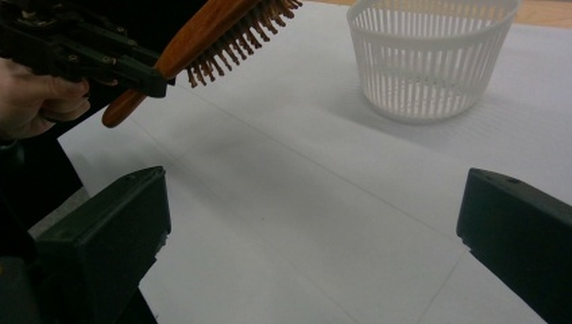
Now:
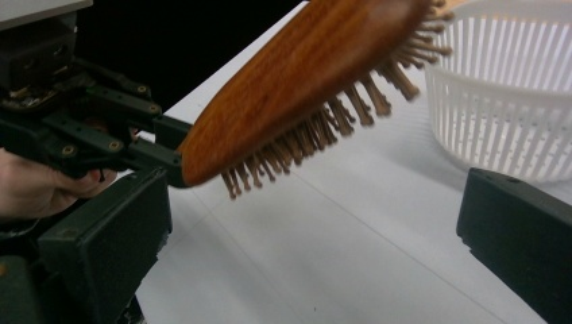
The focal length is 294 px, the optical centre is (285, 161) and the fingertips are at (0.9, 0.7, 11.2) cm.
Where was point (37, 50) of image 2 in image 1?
out of view
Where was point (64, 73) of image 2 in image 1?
[60, 9]
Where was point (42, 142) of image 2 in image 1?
[53, 49]
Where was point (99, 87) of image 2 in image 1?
[86, 23]
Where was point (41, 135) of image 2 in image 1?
[52, 44]
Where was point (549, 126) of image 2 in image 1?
[444, 83]
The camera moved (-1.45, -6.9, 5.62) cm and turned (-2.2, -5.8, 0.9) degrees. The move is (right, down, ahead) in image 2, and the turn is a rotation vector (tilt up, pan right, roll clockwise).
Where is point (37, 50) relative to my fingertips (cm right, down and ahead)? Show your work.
Same point in image 1: out of view, so can't triangulate
Estimated depth ≈ 16.6 cm
Right of the camera ≈ -14.2 cm
Down from the camera ≈ -6.3 cm
Offset = (right, down, depth) - fingertips = (-14.2, -6.3, 16.6) - (0.9, 0.7, 11.2) = (-15.1, -7.0, 5.4) cm
Between the fingers? no
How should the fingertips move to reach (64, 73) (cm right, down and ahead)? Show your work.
Same point in image 1: (60, 9)
Lens distortion: small
Without the rotation = (60, 9) rotated by (2.2, 5.8, -0.9) degrees = (98, 9)
Shift in y = 9 - 73 = -64 px
Pixels from centre = 9 - 161 = -152 px
Depth = (focal length × move down - pixels from centre × move ahead) / shift = (294 × (-6.9) - (-152) × 5.62) / (-64) = (-2028.6 - (-854.24)) / (-64) = -1174.36 / (-64) = 18.3 cm
Right of the camera ≈ -13.9 cm
Down from the camera ≈ -5.6 cm
Offset = (right, down, depth) - fingertips = (-13.9, -5.6, 18.3) - (0.9, 0.7, 11.2) = (-14.8, -6.3, 7.1) cm
Between the fingers? no
